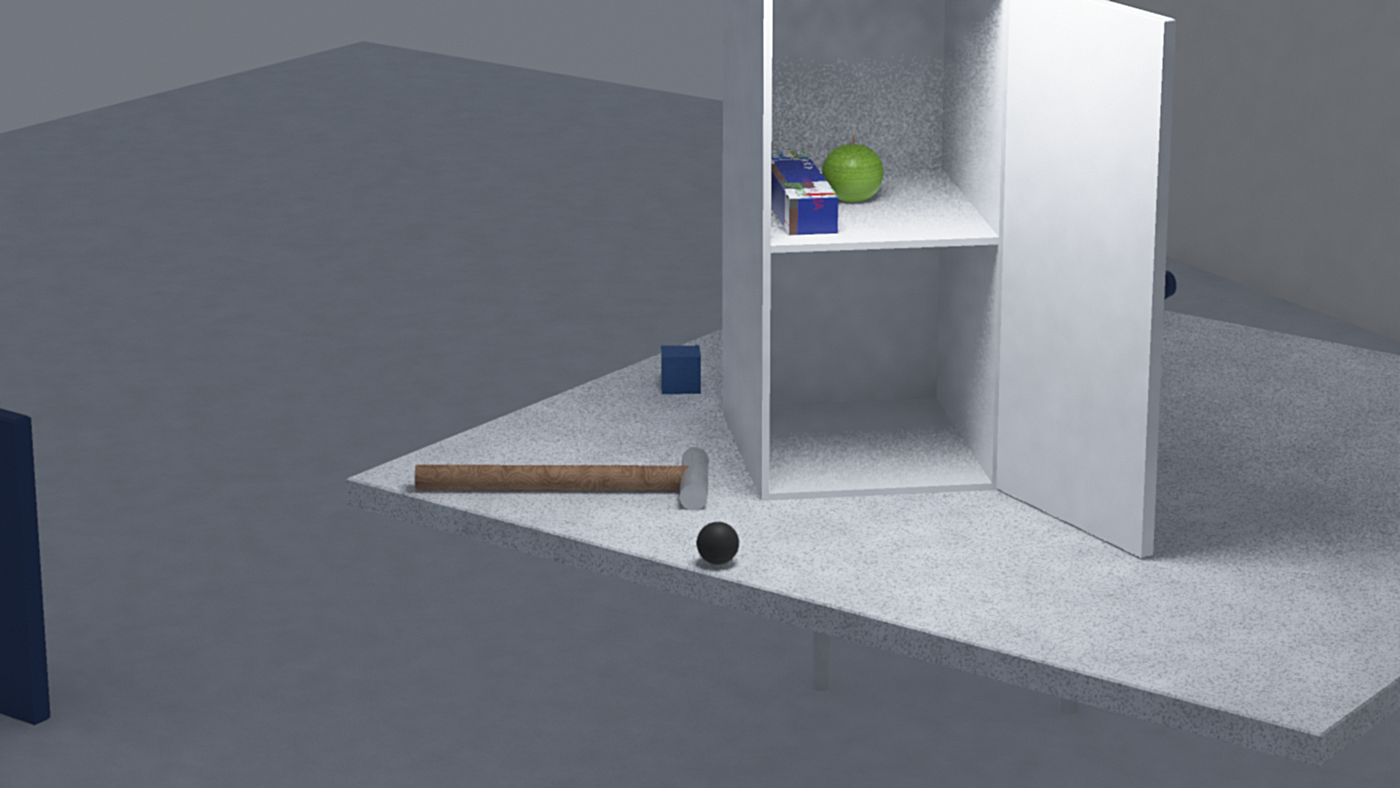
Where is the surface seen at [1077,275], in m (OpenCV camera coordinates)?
(0.349, -0.110, 3.141)

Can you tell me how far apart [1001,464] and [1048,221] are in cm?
26.6

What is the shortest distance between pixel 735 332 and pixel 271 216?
455.2 centimetres

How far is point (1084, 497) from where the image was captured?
3189 millimetres

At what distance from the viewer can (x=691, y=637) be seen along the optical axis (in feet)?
17.672

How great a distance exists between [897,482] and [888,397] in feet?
0.850

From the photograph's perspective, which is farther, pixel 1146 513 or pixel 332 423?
pixel 332 423

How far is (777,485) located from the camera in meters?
3.305

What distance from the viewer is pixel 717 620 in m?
5.455

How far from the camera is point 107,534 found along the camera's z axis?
583.4cm

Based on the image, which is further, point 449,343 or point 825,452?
point 449,343

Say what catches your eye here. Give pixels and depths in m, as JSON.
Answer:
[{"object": "hammer", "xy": [576, 477], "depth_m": 3.296}, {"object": "cube", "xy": [681, 369], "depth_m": 3.593}]

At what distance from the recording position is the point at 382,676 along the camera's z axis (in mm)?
5236

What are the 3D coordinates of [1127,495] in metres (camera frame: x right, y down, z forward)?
(0.394, 0.094, 3.131)

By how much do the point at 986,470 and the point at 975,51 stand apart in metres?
0.409

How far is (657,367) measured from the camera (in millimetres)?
3691

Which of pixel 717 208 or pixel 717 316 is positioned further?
pixel 717 208

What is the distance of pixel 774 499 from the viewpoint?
328.5 centimetres
